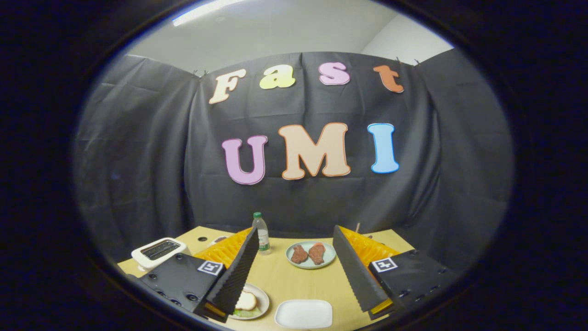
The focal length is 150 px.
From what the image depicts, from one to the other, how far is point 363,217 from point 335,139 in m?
0.455

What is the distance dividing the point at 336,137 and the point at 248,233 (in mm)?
618

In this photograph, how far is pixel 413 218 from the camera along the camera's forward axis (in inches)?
23.80

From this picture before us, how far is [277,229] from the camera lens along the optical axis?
29.92 inches

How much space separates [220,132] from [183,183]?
0.475m

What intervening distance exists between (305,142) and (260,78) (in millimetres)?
526

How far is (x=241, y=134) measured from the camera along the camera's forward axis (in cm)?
73.3

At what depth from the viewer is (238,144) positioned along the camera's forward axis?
73.9 centimetres

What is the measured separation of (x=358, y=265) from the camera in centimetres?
7.3

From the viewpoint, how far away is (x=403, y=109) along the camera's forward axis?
0.581 metres

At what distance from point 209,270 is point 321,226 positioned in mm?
731

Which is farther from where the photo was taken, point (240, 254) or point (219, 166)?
point (219, 166)

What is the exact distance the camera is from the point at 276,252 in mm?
547

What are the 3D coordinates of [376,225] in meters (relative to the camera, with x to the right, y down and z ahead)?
(0.399, 0.314, 0.649)

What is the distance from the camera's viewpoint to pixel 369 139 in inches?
24.87

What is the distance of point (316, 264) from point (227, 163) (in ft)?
2.300

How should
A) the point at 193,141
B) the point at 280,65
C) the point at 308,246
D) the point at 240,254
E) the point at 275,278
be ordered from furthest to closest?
the point at 193,141 → the point at 280,65 → the point at 308,246 → the point at 275,278 → the point at 240,254

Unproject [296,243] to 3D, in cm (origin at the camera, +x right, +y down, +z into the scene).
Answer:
(-1.0, 35.6, 58.0)

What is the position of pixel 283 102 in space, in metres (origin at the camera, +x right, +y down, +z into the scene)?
(-0.073, -0.397, 0.681)

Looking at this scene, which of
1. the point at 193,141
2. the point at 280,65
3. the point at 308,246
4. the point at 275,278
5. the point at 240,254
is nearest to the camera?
the point at 240,254

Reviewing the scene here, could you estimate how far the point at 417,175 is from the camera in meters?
0.583

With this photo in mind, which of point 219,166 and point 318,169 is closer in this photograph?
point 318,169

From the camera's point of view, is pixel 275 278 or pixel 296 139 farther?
pixel 296 139
